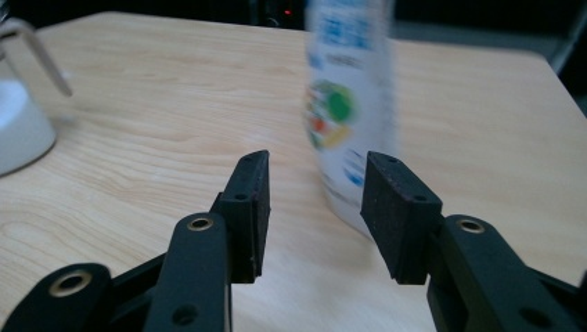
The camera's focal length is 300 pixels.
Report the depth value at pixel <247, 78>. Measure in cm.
35.8
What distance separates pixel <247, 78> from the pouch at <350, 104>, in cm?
23.8
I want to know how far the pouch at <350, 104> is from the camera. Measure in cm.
14.9
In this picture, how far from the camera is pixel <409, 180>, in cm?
8.4
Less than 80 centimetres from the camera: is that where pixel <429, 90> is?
yes
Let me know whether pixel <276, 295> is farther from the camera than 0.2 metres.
no
